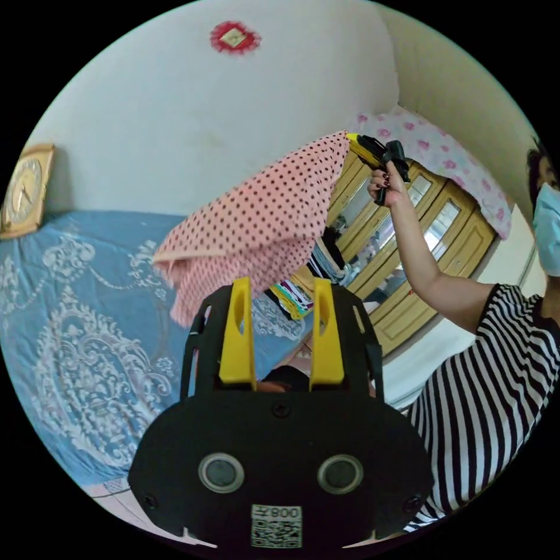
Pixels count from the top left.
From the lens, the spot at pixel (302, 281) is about 0.76 m away.
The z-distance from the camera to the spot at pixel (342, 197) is 1.38 m.
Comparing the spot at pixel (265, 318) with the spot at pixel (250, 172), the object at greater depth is the spot at pixel (250, 172).
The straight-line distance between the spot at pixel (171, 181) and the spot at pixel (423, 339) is 2.19 m.
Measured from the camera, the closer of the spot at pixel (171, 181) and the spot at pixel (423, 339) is the spot at pixel (171, 181).
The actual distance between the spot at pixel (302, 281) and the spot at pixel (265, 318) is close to 0.24 m.
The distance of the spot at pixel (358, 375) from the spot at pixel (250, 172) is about 1.29 m.
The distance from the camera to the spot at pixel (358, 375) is 0.06 m.
